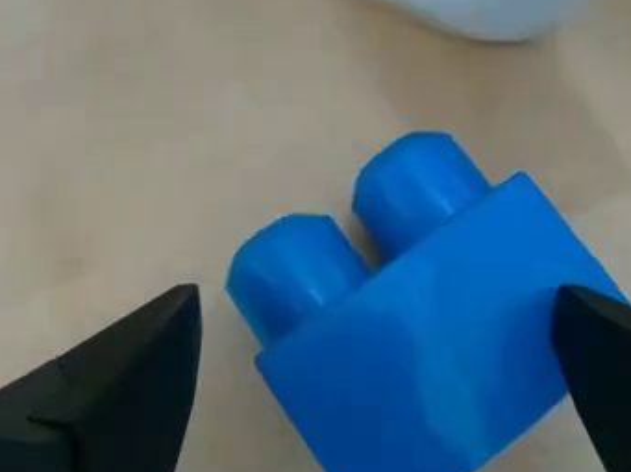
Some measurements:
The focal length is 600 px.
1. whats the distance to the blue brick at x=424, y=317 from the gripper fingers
7 millimetres
